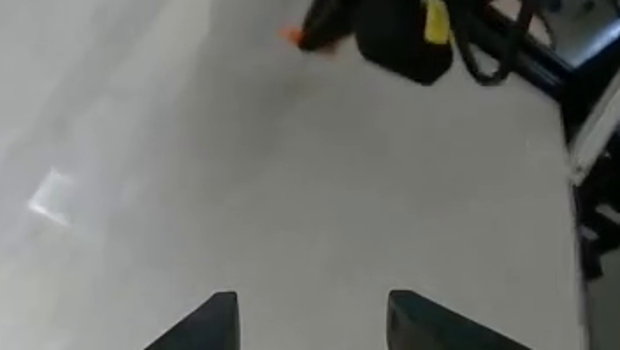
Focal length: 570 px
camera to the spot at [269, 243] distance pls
roughly 35.3 cm
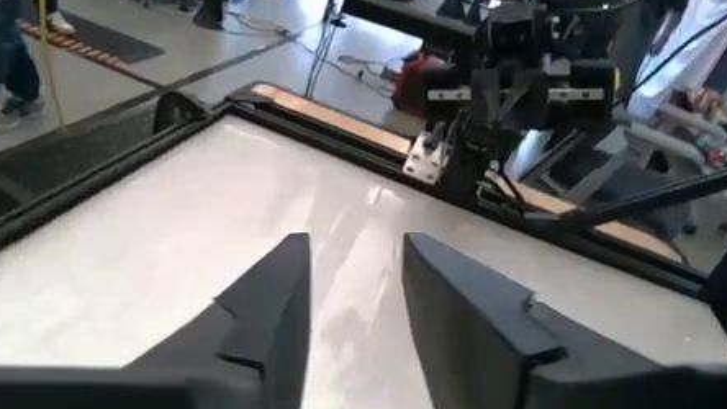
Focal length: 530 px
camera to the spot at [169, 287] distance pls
roughly 46.2 cm
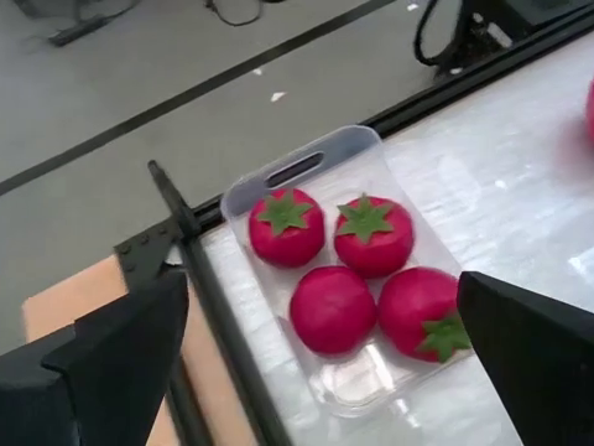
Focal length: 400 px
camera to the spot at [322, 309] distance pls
roughly 28.6 cm
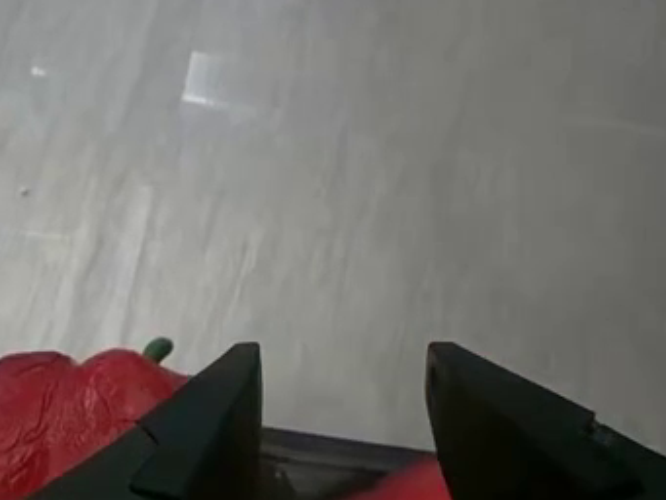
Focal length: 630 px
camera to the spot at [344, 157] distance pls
roughly 30.4 cm
